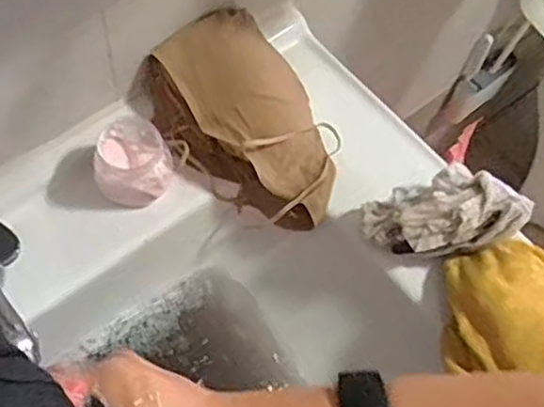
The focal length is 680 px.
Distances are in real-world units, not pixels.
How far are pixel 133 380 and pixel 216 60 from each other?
0.338 meters

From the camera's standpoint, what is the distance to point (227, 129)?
1.893ft

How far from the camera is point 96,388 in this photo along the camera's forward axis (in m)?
0.317

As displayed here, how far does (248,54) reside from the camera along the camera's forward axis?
61.0 centimetres

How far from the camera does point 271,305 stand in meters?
0.655

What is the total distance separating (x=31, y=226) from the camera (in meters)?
0.566

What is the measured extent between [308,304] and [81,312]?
0.706 feet

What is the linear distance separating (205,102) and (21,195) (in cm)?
17.5

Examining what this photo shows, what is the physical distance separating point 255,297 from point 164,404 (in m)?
0.335

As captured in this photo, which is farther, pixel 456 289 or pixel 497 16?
pixel 497 16

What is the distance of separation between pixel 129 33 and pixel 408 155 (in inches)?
10.90

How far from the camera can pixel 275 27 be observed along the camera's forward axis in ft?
2.333

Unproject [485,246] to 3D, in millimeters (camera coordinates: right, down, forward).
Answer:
(173, 36, 568)

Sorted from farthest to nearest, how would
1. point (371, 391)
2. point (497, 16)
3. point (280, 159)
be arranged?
point (497, 16) > point (280, 159) > point (371, 391)

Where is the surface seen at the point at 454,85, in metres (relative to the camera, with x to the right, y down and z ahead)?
(0.322, -0.209, 1.259)

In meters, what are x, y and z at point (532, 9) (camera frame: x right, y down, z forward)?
(0.267, -0.199, 0.744)

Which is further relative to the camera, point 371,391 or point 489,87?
point 489,87

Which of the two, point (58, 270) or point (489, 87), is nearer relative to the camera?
point (58, 270)

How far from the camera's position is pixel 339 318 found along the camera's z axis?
2.091 ft

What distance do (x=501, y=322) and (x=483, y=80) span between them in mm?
794

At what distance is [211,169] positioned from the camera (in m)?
0.615

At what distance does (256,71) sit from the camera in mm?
607

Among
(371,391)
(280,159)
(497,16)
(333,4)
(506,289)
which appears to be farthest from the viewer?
(497,16)
